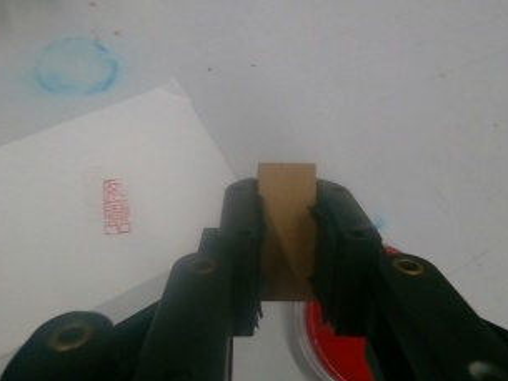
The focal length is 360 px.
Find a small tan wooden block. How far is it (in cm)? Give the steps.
Pixel: (285, 178)
Edges: (287, 163), (287, 300)
Size in the image = 300 - 163 = 137 px
Real size ~ 3.6 cm
Depth = focal length * real size / size in the image = 360 * 3.6 / 137 = 9.5 cm
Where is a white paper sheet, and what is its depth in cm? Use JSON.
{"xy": [74, 210], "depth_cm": 19.4}
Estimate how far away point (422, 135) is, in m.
0.247
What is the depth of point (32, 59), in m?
0.222
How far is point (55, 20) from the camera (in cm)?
23.4
